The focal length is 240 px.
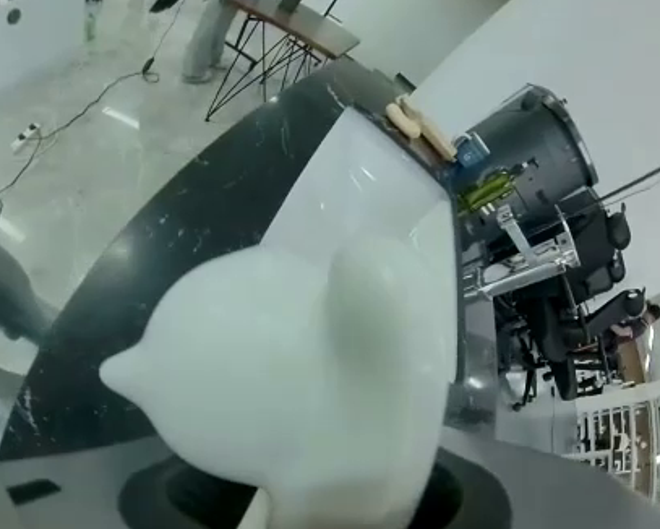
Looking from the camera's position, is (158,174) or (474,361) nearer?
(474,361)

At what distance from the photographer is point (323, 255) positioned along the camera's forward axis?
249 mm

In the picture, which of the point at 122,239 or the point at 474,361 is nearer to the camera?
the point at 122,239

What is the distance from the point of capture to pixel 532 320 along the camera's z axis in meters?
1.223

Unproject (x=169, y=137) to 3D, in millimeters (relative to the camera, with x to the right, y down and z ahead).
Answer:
(-900, -763, 1189)

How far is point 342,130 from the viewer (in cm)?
38.2

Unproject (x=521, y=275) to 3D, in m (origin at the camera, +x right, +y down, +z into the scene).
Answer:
(0.337, 0.010, 0.379)

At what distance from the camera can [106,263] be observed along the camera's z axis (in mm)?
129

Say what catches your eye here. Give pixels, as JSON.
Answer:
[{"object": "short spout", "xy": [122, 374]}]

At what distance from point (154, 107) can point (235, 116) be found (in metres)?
0.546

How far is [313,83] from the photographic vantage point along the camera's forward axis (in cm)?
40.3

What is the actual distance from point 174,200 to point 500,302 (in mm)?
2114

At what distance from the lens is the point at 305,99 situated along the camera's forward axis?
0.358m

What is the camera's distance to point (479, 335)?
0.376m

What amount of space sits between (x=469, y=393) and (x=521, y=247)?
24.2cm

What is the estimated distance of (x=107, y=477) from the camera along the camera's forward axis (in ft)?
0.252

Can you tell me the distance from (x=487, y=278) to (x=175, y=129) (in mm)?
1676

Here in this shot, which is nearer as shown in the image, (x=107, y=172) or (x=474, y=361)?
(x=474, y=361)
